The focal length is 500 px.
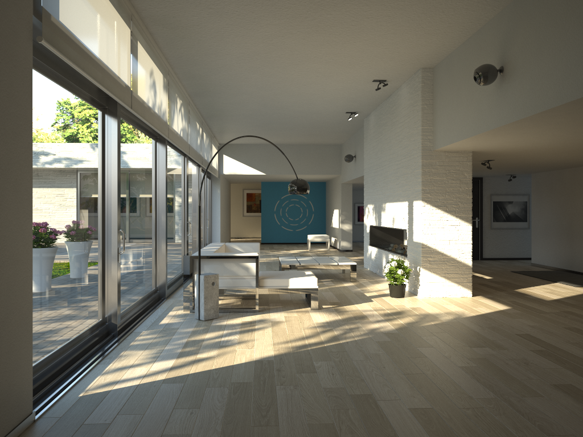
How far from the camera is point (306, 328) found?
495 cm

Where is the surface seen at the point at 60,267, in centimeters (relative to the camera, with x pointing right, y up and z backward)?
(-168, -40, -366)

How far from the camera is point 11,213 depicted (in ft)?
8.19

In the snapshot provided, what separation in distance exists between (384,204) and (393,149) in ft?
3.48

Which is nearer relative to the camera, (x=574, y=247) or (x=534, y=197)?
(x=574, y=247)

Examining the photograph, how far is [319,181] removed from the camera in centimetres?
1772

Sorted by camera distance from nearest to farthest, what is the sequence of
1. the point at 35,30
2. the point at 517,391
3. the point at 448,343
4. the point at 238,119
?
the point at 35,30, the point at 517,391, the point at 448,343, the point at 238,119

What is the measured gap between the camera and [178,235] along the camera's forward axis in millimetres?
7799

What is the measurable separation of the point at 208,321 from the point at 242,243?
8.56ft

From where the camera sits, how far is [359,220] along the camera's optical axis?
19.0 meters

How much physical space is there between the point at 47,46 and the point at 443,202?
521cm

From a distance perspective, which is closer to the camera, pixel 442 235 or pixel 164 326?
pixel 164 326

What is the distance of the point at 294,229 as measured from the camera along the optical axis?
17771mm

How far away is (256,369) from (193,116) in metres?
6.30

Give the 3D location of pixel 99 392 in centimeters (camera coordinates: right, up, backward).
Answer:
(-121, -114, -318)

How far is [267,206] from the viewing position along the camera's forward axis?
697 inches

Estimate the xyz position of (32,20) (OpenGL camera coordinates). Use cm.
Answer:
(-140, 103, -273)

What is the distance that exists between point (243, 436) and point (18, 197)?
1.67m

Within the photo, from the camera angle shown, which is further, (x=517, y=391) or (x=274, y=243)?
(x=274, y=243)

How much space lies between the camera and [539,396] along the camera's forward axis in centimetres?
311

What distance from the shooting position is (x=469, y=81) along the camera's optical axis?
5529 millimetres

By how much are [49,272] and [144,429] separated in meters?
1.42

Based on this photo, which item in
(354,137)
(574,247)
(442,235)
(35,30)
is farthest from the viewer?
(354,137)
